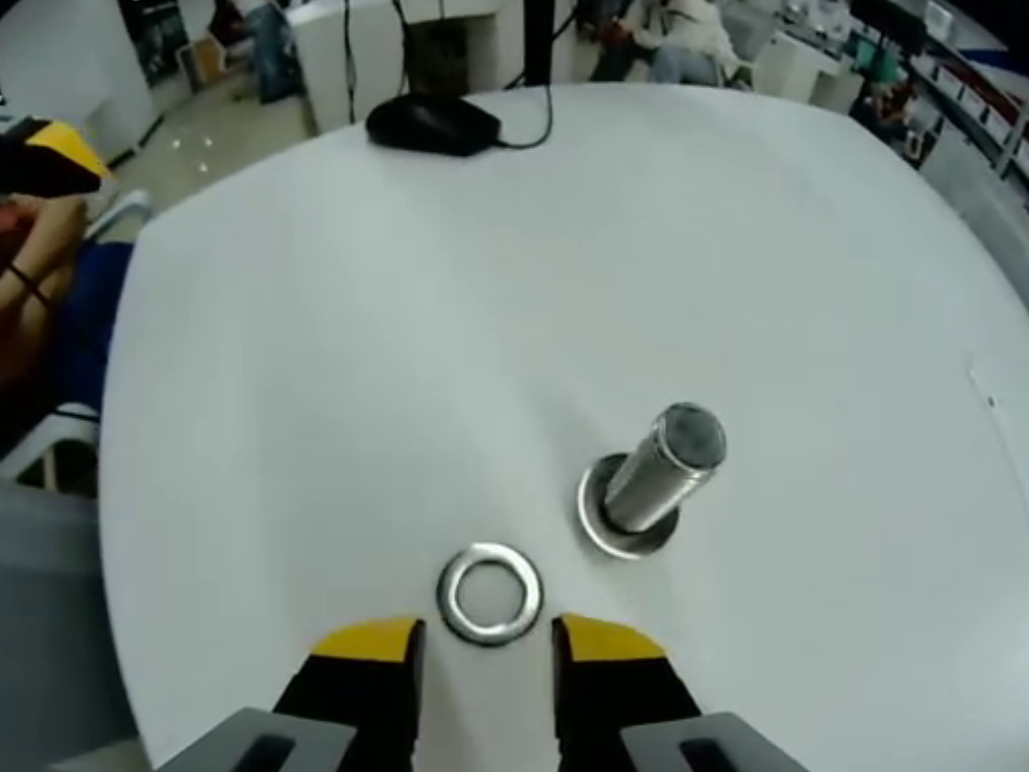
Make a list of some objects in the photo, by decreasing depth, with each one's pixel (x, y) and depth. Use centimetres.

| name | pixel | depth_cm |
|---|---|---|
| black computer mouse | [453, 126] | 25.0 |
| metal washer ring | [593, 484] | 14.0 |
| metal washer ring | [449, 582] | 14.0 |
| silver metal bolt | [628, 506] | 11.7 |

